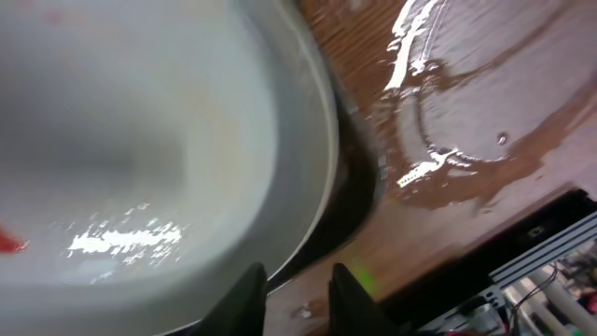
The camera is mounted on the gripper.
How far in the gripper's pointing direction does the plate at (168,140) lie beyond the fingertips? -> roughly 0.039 m
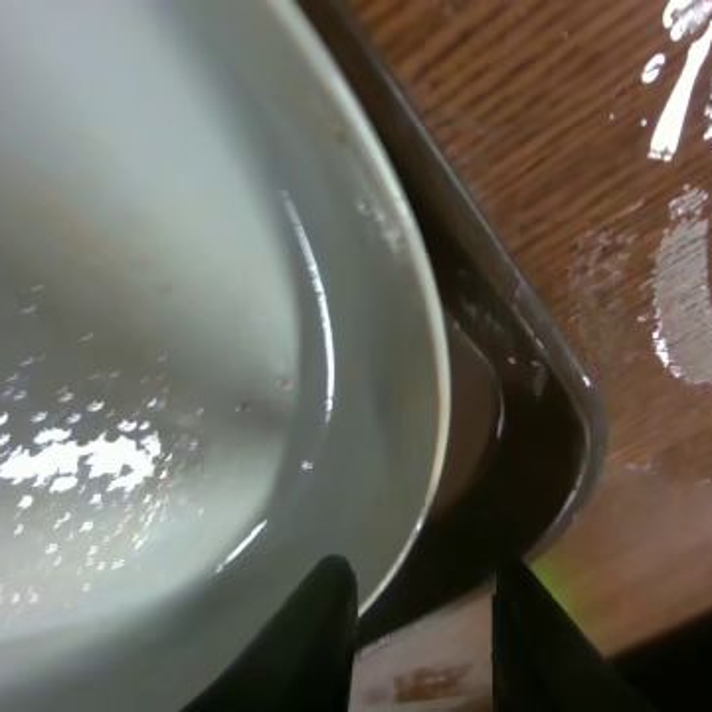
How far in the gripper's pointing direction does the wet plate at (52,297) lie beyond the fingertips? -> roughly 0.008 m
